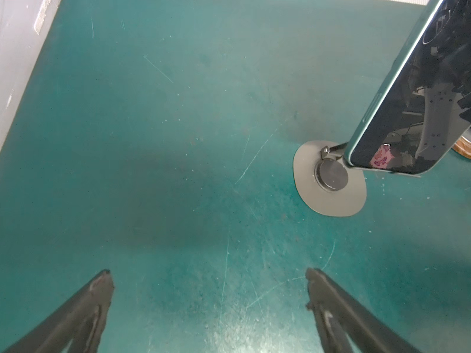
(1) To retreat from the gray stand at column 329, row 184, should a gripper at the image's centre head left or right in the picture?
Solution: left
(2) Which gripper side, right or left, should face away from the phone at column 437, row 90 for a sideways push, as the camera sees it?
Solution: left
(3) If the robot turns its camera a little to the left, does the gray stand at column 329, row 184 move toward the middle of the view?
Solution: no
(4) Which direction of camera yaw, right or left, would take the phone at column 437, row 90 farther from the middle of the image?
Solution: left
